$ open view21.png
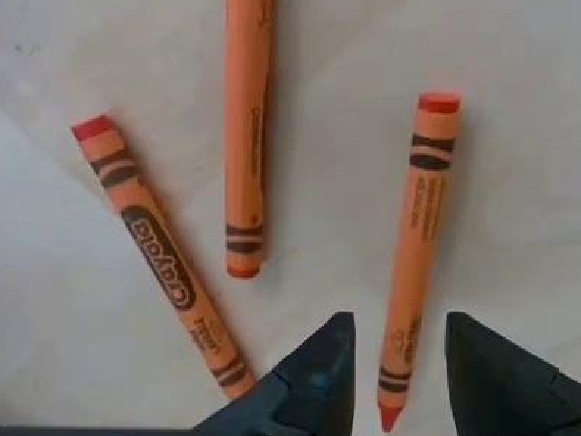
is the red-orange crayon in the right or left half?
right
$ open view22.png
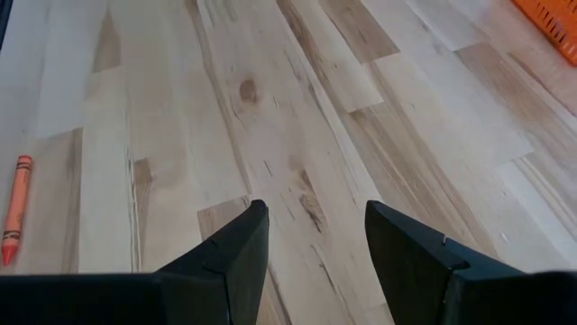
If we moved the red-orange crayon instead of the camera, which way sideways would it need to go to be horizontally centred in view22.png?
right
